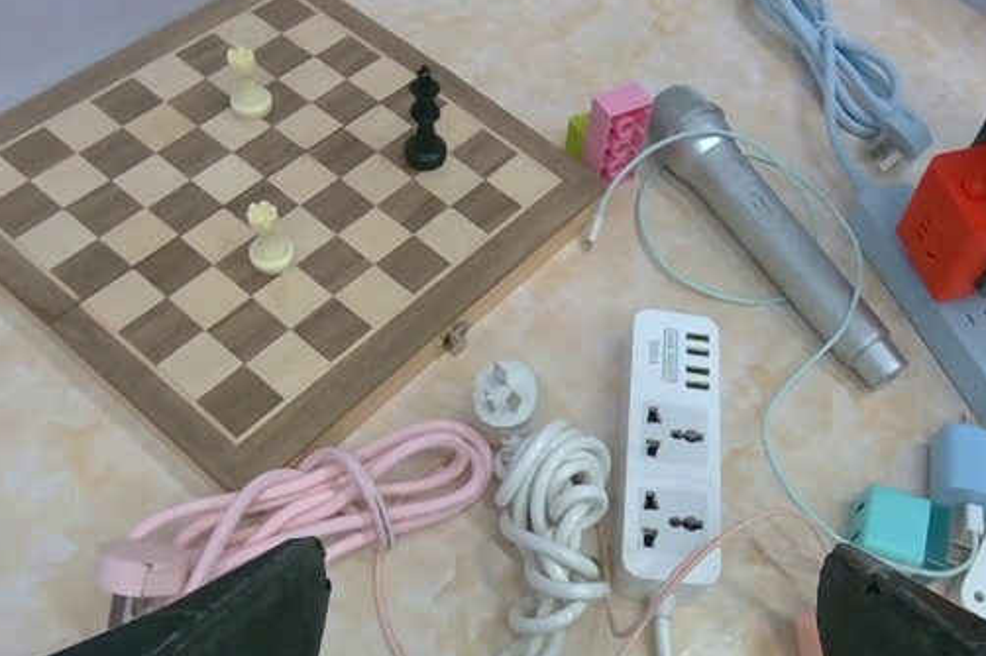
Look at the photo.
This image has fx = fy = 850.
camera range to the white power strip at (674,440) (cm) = 43.9
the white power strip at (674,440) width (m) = 0.050
